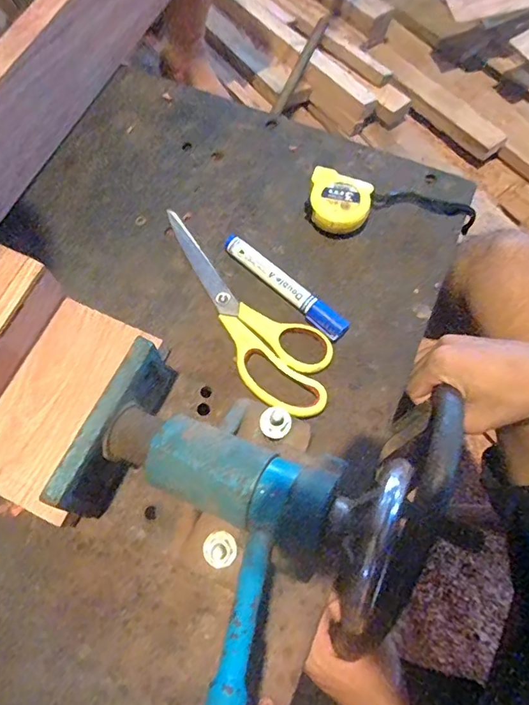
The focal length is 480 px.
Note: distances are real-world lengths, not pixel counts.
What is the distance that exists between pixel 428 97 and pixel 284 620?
47.93 inches

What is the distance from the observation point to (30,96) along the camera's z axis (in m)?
0.437

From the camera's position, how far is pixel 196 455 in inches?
11.84

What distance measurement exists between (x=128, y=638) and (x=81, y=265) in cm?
31.8

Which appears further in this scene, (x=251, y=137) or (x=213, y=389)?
(x=251, y=137)

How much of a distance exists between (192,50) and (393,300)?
875mm

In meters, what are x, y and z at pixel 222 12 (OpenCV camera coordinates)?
(-0.108, -0.868, 1.199)

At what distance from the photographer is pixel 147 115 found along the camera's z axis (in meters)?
0.504

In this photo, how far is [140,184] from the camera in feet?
1.574

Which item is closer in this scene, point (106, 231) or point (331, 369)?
point (331, 369)

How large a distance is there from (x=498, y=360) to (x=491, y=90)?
1138 mm

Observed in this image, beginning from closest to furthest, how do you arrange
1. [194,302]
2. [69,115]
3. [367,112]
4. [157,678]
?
[157,678] < [194,302] < [69,115] < [367,112]

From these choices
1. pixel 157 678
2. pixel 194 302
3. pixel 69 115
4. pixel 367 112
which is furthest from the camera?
pixel 367 112

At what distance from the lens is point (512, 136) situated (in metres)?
1.189

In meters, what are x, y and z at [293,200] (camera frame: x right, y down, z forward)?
(0.028, -0.151, 0.477)

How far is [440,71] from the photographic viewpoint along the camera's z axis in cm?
128.5

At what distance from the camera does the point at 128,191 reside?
0.479 metres

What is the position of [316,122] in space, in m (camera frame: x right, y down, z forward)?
(0.130, -0.576, 1.195)

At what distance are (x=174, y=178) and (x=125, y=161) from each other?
0.056 meters

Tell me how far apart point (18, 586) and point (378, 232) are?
423mm

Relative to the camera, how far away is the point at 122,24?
1.734 ft

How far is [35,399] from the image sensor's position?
0.379 m

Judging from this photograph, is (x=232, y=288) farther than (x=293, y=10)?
No
